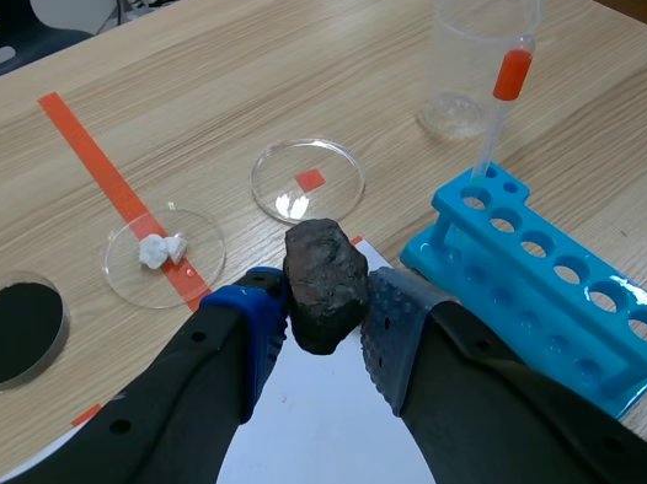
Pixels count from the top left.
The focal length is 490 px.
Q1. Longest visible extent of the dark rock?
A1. 0.040 m

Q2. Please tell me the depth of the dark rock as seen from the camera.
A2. 0.140 m

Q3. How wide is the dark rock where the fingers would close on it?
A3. 0.024 m

